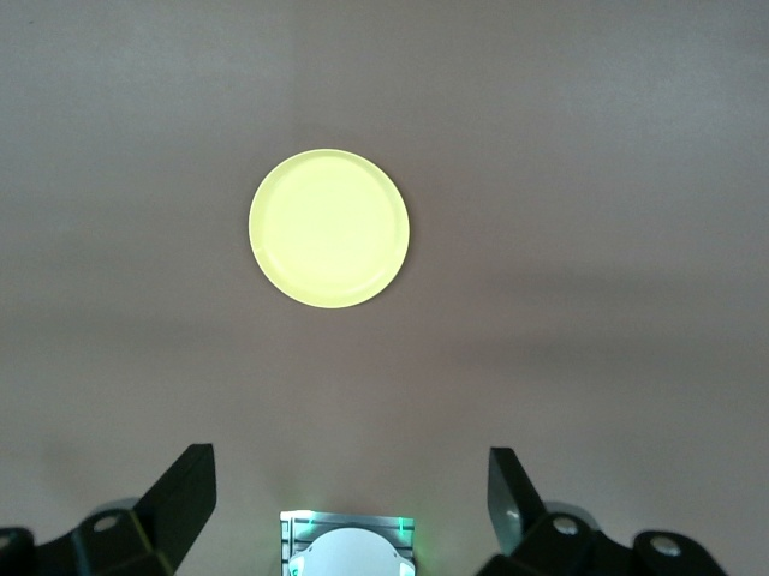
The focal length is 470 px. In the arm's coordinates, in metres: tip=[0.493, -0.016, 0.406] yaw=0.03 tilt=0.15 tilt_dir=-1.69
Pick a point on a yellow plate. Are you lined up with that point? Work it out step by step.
Yellow plate: at (327, 219)
Spot straight below the gripper: (382, 249)
Offset right in the picture ≈ -0.065 m
Offset up in the picture ≈ 0.037 m
Picture right, in the arm's axes = (cos(yaw), sin(yaw)) = (cos(0.03), sin(0.03)) = (1.000, 0.030)
Picture up, in the arm's axes = (-sin(yaw), cos(yaw)) = (-0.030, 1.000)
Move = offset right × picture right + offset up × picture up = -0.065 × (1.000, 0.030) + 0.037 × (-0.030, 1.000) = (-0.066, 0.035) m
New position = tip + move = (0.493, -0.016) + (-0.066, 0.035) = (0.427, 0.019) m
Distance to move = √((-0.066)² + 0.035²) = 0.075 m
Lined up (within 0.02 m)? 0.075 ≥ 0.02, so no
